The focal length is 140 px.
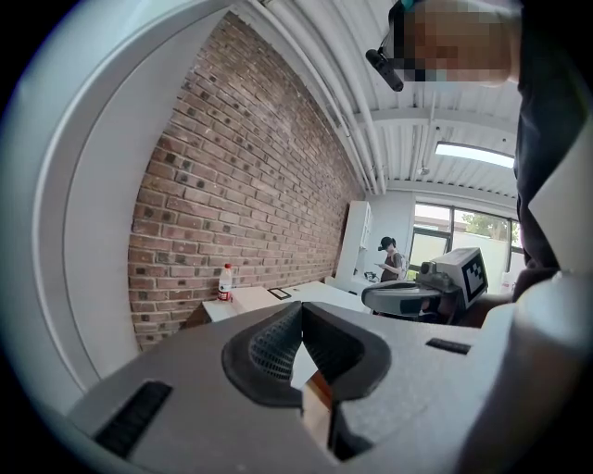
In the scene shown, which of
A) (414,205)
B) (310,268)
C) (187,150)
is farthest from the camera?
(414,205)

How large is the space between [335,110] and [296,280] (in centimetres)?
178.2

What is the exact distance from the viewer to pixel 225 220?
2.247 ft

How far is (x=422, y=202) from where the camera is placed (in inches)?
104.94

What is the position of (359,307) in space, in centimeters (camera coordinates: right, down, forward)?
(49.4, 60.7, 104.3)

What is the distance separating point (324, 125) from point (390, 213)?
97.75 inches

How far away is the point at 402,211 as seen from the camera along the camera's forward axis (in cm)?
272.7

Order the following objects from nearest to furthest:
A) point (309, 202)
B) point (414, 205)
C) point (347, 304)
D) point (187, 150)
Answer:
point (187, 150), point (347, 304), point (309, 202), point (414, 205)

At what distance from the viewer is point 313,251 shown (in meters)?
1.50

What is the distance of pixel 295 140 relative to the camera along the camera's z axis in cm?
97.9

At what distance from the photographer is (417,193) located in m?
2.60

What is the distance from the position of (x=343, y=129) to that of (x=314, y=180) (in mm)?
850

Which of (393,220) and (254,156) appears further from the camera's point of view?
(393,220)

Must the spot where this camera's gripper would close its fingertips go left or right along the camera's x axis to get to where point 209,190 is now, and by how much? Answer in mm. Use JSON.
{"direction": "left", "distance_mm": 441}

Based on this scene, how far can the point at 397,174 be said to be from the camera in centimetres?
257.7

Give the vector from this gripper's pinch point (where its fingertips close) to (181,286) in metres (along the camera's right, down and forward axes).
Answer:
(-0.578, 0.192, 0.420)

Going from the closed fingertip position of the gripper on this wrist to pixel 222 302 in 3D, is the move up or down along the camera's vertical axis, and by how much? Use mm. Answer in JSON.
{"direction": "down", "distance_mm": 321}

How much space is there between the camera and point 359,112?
52.76 inches

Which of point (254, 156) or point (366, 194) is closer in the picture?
point (254, 156)

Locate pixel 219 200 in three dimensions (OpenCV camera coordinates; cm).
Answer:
(-40.7, -17.8, 63.6)

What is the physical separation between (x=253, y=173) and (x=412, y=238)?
3575 mm

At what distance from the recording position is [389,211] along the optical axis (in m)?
2.87

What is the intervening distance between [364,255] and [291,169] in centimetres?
222.6

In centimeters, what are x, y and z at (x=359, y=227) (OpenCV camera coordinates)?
(87.5, -12.4, 197.5)

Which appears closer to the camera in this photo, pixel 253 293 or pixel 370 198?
pixel 253 293

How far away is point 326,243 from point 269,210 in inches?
40.37

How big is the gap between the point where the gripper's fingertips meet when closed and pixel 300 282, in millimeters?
1354
